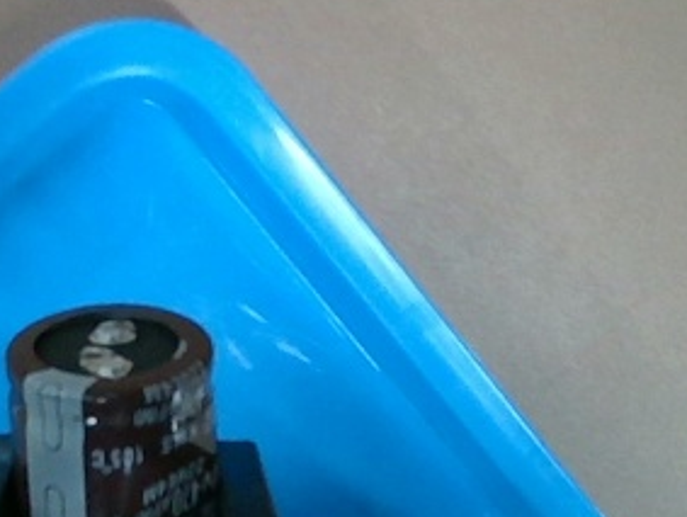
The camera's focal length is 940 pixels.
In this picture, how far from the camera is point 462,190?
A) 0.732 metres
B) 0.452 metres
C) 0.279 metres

C

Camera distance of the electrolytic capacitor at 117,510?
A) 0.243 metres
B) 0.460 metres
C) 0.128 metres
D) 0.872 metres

C

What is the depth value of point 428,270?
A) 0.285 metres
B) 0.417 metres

A

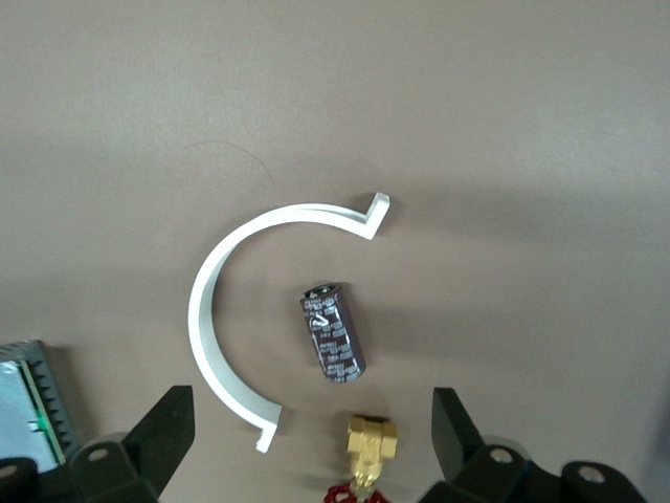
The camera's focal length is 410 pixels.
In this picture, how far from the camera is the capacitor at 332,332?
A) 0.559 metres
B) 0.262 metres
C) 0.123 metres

B

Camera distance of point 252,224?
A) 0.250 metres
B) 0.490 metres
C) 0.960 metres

A

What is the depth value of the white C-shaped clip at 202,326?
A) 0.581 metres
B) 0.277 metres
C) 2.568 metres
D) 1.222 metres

B

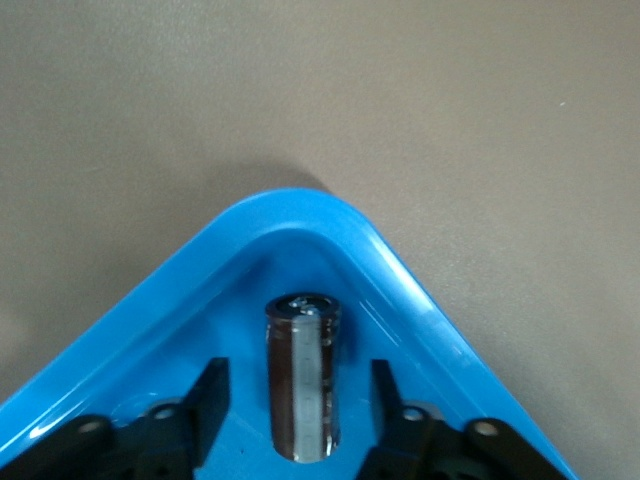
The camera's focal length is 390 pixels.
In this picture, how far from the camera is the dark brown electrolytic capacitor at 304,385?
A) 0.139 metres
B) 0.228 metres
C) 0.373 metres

A

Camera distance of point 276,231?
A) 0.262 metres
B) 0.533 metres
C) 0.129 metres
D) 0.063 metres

C

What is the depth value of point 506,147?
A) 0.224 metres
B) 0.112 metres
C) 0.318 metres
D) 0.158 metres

D

